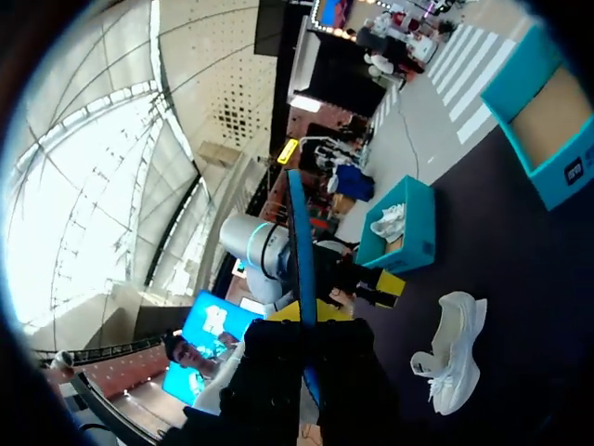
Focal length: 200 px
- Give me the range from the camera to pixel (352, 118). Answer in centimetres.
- 596.2 centimetres
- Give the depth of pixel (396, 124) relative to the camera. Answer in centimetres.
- 339.2 centimetres
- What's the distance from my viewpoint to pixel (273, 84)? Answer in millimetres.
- 4778 millimetres
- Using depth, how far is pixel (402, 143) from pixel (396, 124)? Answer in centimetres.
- 86.0 centimetres
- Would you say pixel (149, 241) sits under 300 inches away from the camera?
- yep
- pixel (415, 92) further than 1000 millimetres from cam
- yep
